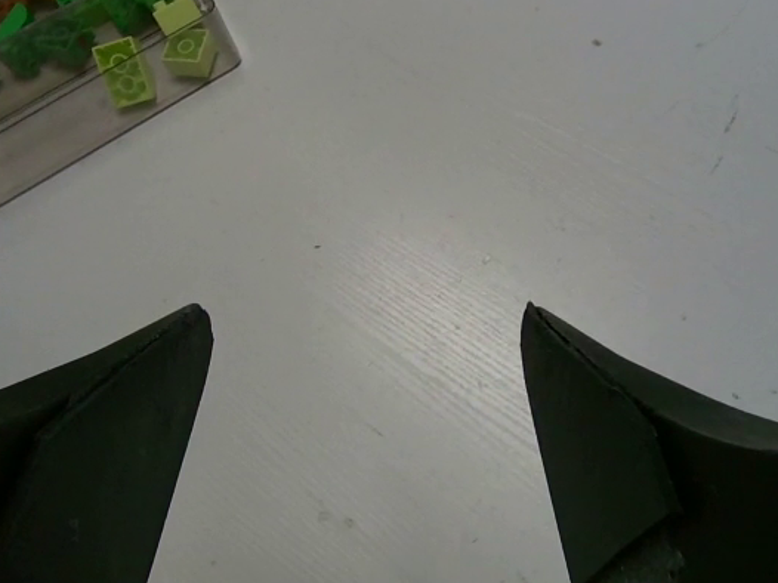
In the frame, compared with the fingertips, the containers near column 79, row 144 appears higher.
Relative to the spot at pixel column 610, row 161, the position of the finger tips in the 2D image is lower.
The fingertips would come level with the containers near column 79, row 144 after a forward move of 270 millimeters.
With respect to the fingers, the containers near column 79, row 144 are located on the left.
